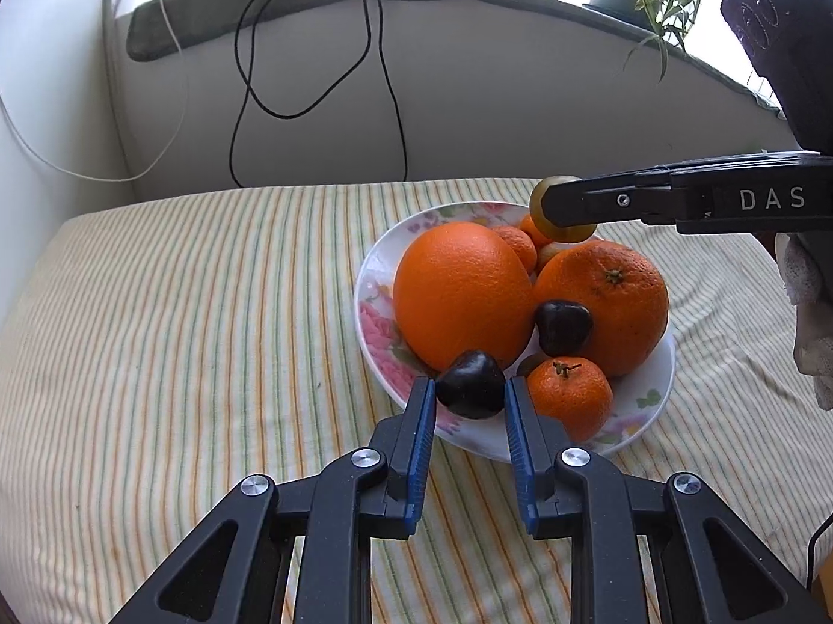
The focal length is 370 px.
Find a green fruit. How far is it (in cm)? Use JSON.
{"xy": [537, 208], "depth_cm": 16.0}
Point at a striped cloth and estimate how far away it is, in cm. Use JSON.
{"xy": [176, 344], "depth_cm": 16.2}
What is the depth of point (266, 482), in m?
0.064
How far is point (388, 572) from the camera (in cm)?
11.3
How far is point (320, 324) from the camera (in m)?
0.194
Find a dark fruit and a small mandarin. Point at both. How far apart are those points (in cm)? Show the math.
Dark fruit: at (562, 326), depth: about 14.8 cm
Small mandarin: at (568, 392), depth: about 13.0 cm
Difference across the image: about 2.3 cm
Depth difference = 14.8 - 13.0 = 1.8 cm
Total distance = sqrt(difference across the image^2 + depth difference^2) = sqrt(2.3^2 + 1.8^2) = 2.9 cm
